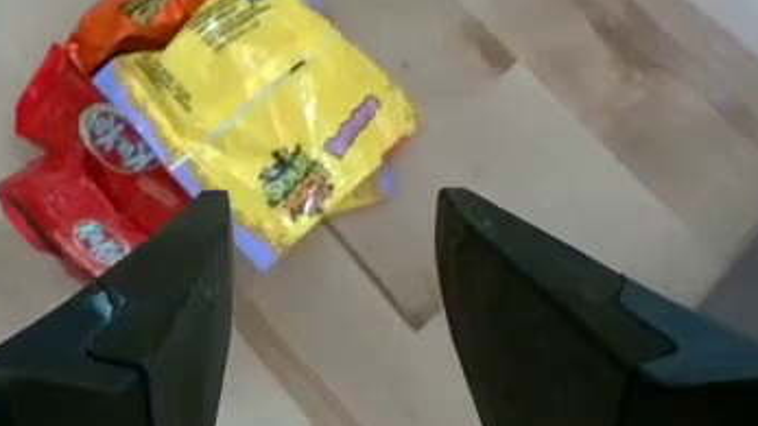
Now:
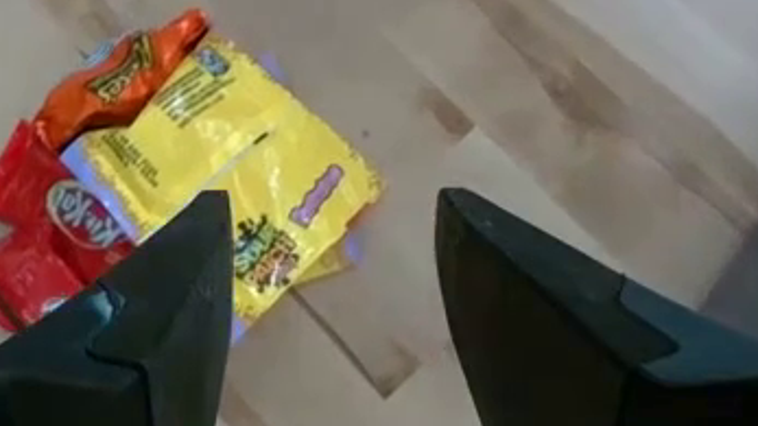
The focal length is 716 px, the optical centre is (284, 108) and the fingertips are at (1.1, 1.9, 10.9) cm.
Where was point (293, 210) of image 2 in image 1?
[328, 141]
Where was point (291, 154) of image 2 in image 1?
[328, 83]
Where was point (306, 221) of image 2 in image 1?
[341, 152]
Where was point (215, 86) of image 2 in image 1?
[251, 12]
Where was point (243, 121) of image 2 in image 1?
[279, 48]
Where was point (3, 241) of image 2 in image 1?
[35, 163]
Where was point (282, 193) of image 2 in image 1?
[318, 123]
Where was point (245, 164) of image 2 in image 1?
[281, 92]
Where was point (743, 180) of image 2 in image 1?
out of view
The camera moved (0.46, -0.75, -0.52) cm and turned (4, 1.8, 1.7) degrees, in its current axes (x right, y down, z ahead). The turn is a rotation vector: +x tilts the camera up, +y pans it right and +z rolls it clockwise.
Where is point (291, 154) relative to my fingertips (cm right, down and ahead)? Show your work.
Match in image 1: (328, 83)
Lens distortion: small
Without the rotation = (328, 83) rotated by (-4, -1.8, -1.7) degrees = (305, 132)
Shift in y = 132 - 154 = -22 px
Pixels from centre = 132 - 108 = 24 px
Depth = (focal length · move down - pixels from centre · move ahead) / shift = (716 · (-0.75) - 24 · (-0.52)) / (-22) = (-537 - (-12.48)) / (-22) = -524.52 / (-22) = 23.8 cm
Right of the camera = (x - centre x) · depth / focal length = (291 - 284) · 23.8 / 716 = 0.2 cm
Down from the camera = (y - centre y) · depth / focal length = (154 - 108) · 23.8 / 716 = 1.5 cm
Offset = (right, down, depth) - fingertips = (0.2, 1.5, 23.8) - (1.1, 1.9, 10.9) = (-0.9, -0.4, 12.9) cm
If I closed now, would that point be between the fingertips? no
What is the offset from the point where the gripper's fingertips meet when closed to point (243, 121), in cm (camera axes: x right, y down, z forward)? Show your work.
Match in image 1: (279, 48)
Lens distortion: small
Without the rotation = (279, 48) rotated by (-4, -1.8, -1.7) degrees = (256, 99)
Shift in y = 99 - 121 = -22 px
Pixels from centre = 99 - 108 = -9 px
Depth = (focal length · move down - pixels from centre · move ahead) / shift = (716 · (-0.75) - (-9) · (-0.52)) / (-22) = (-537 - 4.68) / (-22) = -541.68 / (-22) = 24.6 cm
Right of the camera = (x - centre x) · depth / focal length = (243 - 284) · 24.6 / 716 = -1.4 cm
Down from the camera = (y - centre y) · depth / focal length = (121 - 108) · 24.6 / 716 = 0.4 cm
Offset = (right, down, depth) - fingertips = (-1.4, 0.4, 24.6) - (1.1, 1.9, 10.9) = (-2.5, -1.5, 13.7) cm
If I closed now, would that point be between the fingertips? no
